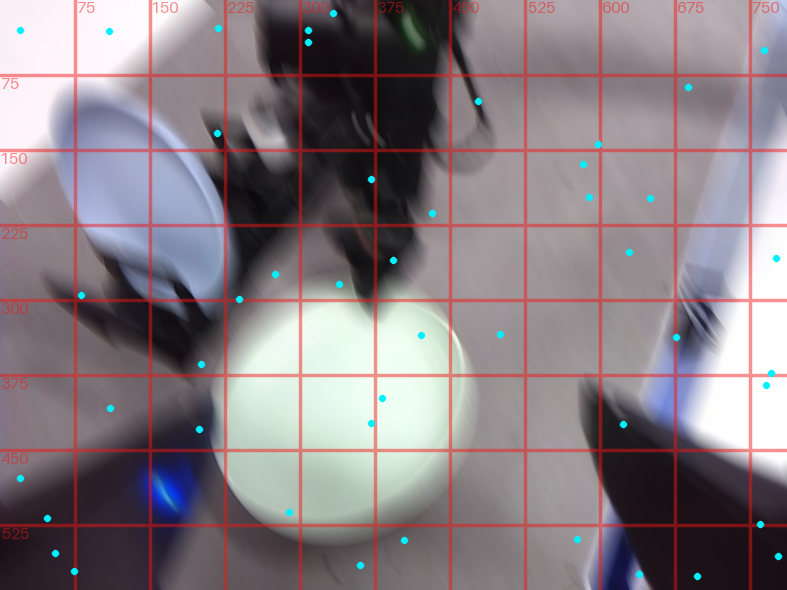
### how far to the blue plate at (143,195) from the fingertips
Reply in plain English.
About 44.6 centimeters.

